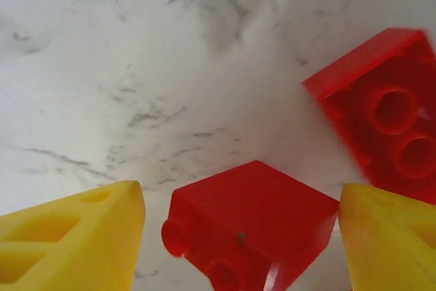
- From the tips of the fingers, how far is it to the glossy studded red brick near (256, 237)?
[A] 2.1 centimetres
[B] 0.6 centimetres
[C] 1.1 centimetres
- A
